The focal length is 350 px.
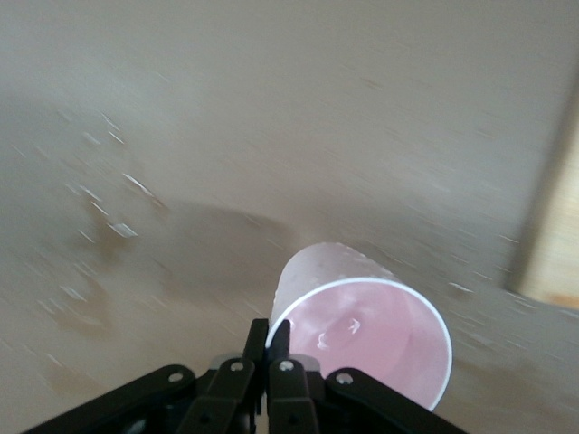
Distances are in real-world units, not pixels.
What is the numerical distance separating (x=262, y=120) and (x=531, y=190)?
0.737 ft

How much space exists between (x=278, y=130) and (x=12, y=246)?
21.9 cm

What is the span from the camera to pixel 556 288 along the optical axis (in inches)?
11.41

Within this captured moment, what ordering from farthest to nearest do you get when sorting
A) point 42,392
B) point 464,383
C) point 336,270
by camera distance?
point 464,383 → point 42,392 → point 336,270

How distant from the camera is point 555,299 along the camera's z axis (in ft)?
0.958

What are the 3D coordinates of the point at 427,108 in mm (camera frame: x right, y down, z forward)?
(104, -87, 268)

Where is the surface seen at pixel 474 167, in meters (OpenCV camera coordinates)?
(0.146, -0.043, 0.279)

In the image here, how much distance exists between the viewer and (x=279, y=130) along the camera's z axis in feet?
0.861

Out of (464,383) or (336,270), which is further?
(464,383)

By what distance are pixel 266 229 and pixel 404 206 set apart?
0.112 meters

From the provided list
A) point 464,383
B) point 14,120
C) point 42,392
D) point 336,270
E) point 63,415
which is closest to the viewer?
point 63,415

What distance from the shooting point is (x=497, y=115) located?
272 mm

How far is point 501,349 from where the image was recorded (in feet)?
1.016

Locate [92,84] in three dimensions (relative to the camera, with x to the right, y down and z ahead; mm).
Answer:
(-142, -97, 247)

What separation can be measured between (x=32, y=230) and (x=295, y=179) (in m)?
0.202

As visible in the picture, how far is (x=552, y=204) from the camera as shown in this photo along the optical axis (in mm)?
277

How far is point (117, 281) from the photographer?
273 millimetres

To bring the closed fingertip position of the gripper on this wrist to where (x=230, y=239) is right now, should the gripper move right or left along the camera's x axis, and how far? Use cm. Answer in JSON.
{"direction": "left", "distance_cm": 3.8}

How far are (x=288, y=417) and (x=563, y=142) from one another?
0.310 meters

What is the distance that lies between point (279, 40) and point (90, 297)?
0.795 ft

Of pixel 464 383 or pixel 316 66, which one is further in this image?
pixel 464 383

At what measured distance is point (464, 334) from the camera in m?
0.304

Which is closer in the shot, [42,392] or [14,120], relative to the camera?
[14,120]

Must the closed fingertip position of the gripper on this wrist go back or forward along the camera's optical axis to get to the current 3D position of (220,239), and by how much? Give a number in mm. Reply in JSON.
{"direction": "forward", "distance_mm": 109}

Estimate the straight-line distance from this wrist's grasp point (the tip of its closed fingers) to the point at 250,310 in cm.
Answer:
12.4

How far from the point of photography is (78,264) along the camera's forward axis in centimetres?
26.8

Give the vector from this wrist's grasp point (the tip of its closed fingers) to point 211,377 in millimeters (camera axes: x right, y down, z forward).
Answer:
(-17, -9, -46)
